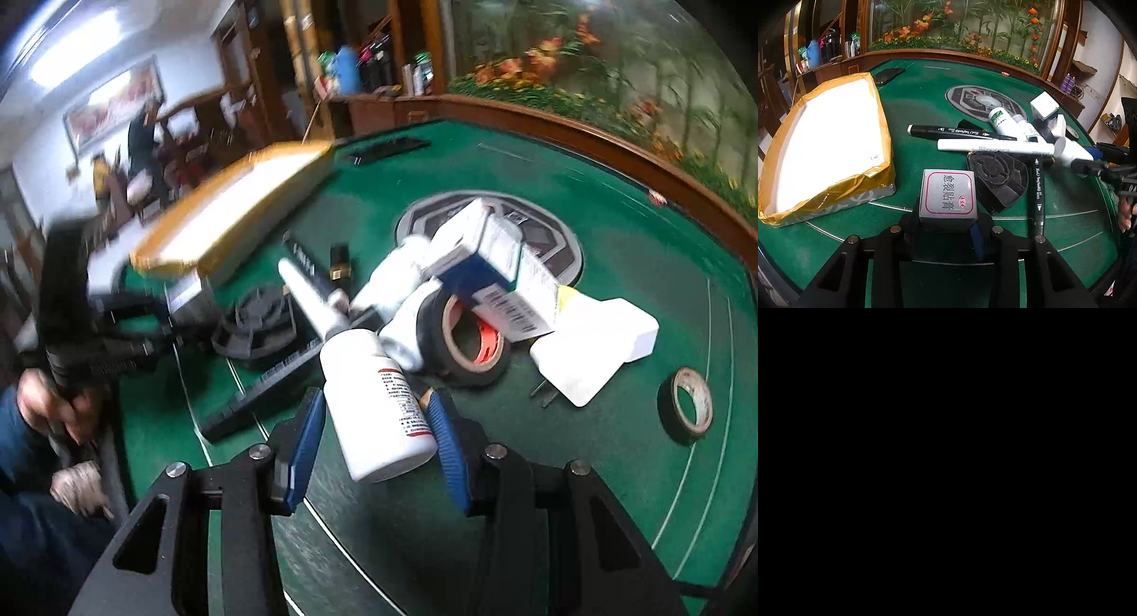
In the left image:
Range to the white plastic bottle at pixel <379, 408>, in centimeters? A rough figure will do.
10 cm.
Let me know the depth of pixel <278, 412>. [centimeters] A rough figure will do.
17 cm.
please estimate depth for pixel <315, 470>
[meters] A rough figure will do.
0.15 m.
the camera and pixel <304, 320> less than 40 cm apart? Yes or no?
Yes.
